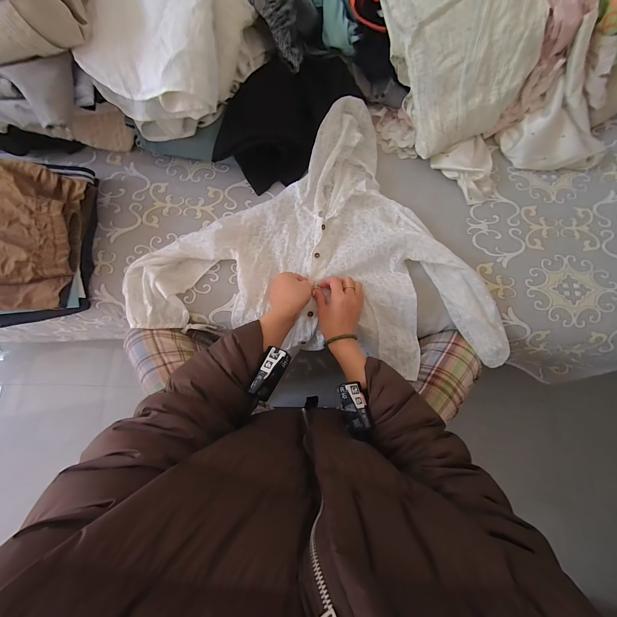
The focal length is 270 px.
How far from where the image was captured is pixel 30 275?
0.462m

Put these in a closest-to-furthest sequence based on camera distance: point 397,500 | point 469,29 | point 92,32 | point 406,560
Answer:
1. point 406,560
2. point 397,500
3. point 92,32
4. point 469,29

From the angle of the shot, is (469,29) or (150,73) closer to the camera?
(150,73)

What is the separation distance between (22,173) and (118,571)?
0.637 meters

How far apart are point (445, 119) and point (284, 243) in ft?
1.334

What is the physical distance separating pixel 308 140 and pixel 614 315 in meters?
0.702

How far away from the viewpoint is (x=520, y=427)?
1163 millimetres

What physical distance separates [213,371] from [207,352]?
1.41 inches

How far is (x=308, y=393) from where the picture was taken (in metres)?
0.874

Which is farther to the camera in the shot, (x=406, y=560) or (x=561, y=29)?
(x=561, y=29)

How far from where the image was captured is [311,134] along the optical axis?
55.3 cm

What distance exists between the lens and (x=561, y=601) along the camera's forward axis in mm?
170

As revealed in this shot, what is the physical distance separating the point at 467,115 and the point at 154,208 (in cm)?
67.1

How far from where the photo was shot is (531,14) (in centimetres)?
48.2

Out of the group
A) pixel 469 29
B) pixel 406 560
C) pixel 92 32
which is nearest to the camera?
pixel 406 560

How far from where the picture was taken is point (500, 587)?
185 millimetres

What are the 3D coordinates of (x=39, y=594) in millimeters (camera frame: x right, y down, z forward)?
(-148, 158, 147)

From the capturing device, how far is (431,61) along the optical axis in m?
0.494

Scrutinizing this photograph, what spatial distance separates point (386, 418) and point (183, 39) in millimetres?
619

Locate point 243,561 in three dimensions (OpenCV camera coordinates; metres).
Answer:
(-0.047, 0.182, 0.191)

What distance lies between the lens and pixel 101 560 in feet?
0.551

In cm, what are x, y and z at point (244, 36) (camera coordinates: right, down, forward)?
(-12.7, -53.6, 52.6)
